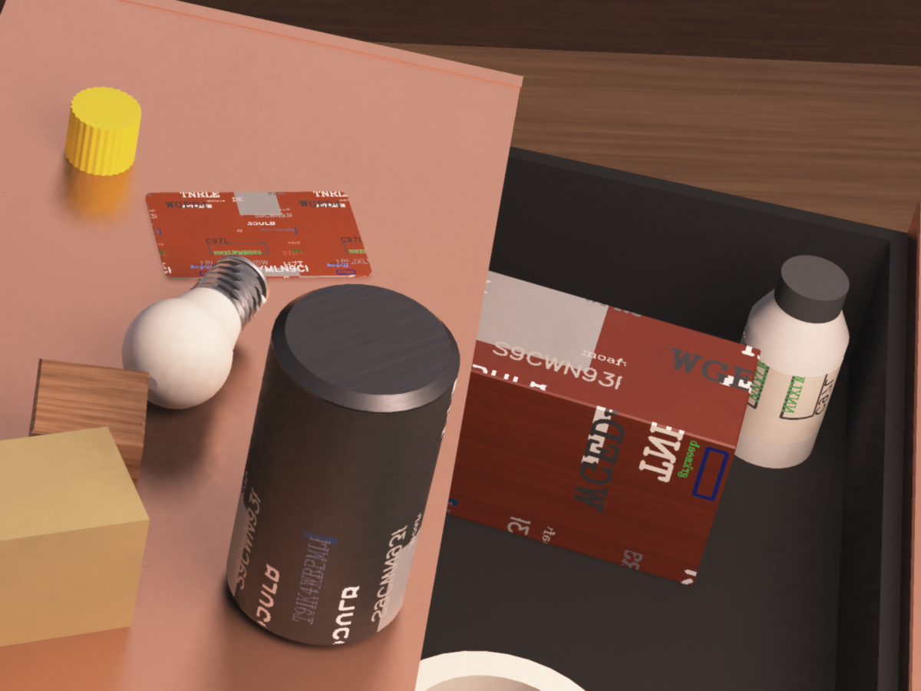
Which of the bottle near [793, 361] and the spot at pixel [405, 576] is at the greater distance from the camera? Answer in a sentence.
Answer: Between the bottle near [793, 361] and the spot at pixel [405, 576], the one lying at greater depth is the bottle near [793, 361].
what depth is the card near [258, 233] at
Use feet. Answer in a sentence.
Answer: The card near [258, 233] has a depth from the camera of 4.6 ft.
What is the distance between the card near [258, 233] and the spot at pixel [710, 539], measured point to point? Use feet. Answer in a sentence.
Answer: The distance separating the card near [258, 233] and the spot at pixel [710, 539] is roughly 0.8 ft.
Given the box near [598, 428] and the can near [341, 463], return the one closer to the camera. Answer in a sentence.
Answer: Of the box near [598, 428] and the can near [341, 463], the lower depth value goes to the can.
In this picture, how far from the camera is the spot at pixel [325, 91]? Use feet. Answer in a sentence.
Answer: The z-distance from the camera to the spot at pixel [325, 91] is 4.9 ft.
